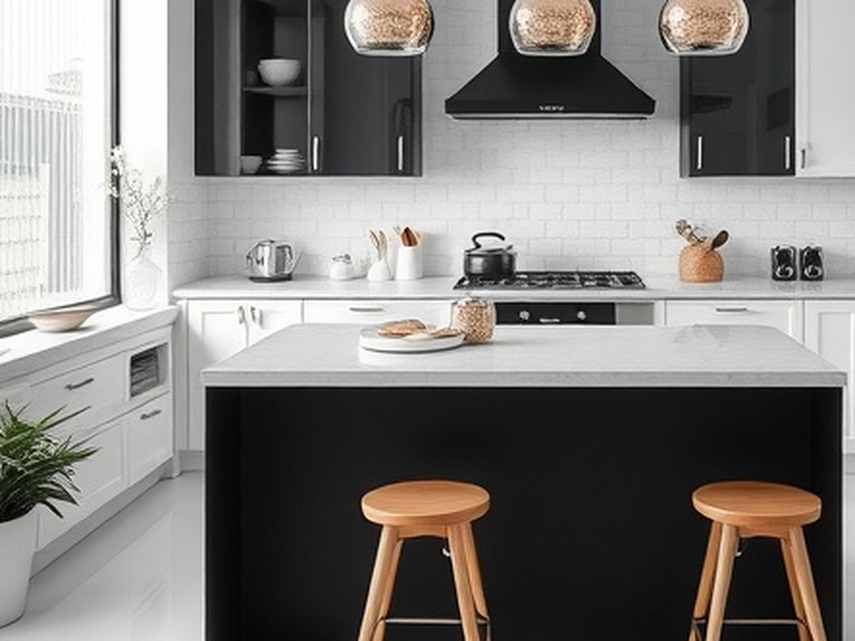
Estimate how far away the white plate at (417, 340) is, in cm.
337.5
